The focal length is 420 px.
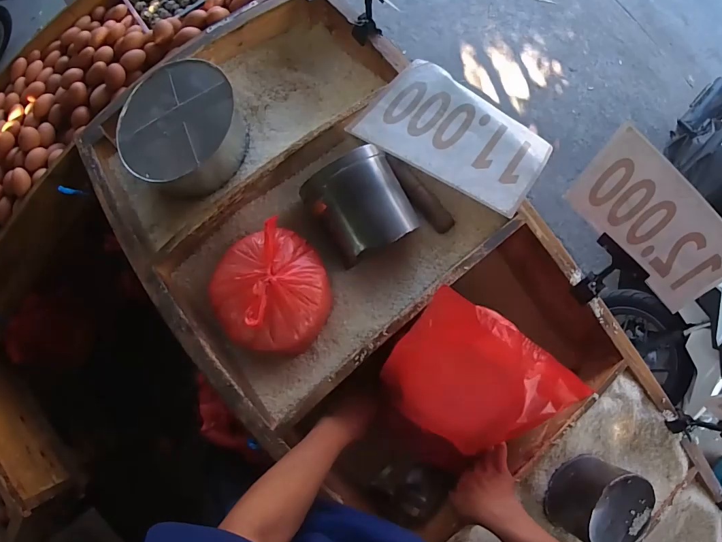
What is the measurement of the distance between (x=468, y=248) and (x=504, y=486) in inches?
14.21

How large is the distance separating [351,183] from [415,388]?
11.72 inches

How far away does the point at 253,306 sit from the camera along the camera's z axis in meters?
0.547

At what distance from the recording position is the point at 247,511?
1.198 feet

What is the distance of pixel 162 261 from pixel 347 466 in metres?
0.495

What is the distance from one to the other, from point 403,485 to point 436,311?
0.431 meters

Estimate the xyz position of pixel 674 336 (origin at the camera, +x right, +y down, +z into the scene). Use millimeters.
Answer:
(952, 183, 1012)

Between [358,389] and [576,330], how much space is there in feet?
1.262

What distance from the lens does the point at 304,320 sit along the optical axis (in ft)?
1.860

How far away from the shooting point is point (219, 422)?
0.679 m

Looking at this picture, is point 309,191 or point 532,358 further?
point 309,191

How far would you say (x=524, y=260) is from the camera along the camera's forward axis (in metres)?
0.659

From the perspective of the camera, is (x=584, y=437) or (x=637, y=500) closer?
(x=637, y=500)

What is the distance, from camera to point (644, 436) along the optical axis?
555 millimetres

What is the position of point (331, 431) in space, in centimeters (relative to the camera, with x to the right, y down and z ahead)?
(-4.5, 20.7, 52.5)

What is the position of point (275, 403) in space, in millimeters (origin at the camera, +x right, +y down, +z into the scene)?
(-130, 183, 576)

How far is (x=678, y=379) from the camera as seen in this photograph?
3.352ft

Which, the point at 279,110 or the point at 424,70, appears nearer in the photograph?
the point at 424,70

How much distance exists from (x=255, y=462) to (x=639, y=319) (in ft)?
4.059

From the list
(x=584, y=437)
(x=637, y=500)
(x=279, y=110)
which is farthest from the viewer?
(x=279, y=110)

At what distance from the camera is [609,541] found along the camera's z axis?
1.428ft

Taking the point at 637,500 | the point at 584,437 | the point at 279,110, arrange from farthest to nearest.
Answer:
the point at 279,110, the point at 584,437, the point at 637,500

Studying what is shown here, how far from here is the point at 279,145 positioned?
0.699 m
